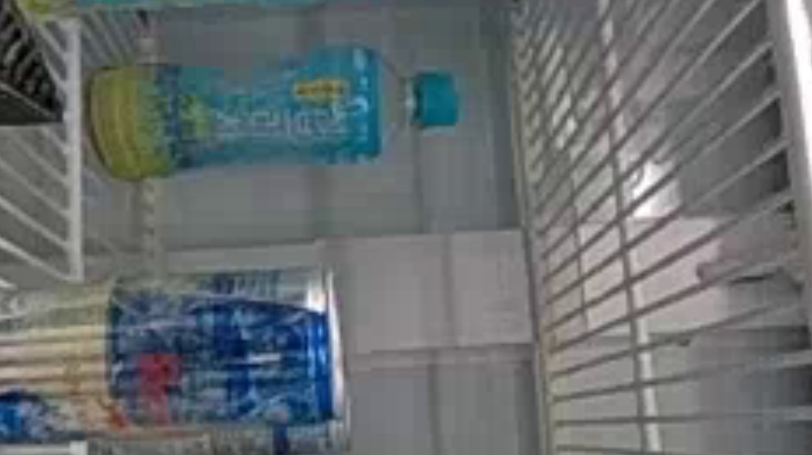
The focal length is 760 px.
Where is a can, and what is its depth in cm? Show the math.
Position in the image: (131, 355)
Opposite edges: (121, 278), (130, 435)
Span in the image = sqrt((130 - 121)**2 + (435 - 278)**2) = 157 px
Real span ~ 4.9 cm
Distance from the camera = focal length * real span / span in the image = 760 * 4.9 / 157 = 23.7 cm
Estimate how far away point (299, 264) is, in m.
0.561
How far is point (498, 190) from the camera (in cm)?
57.8
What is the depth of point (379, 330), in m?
0.552
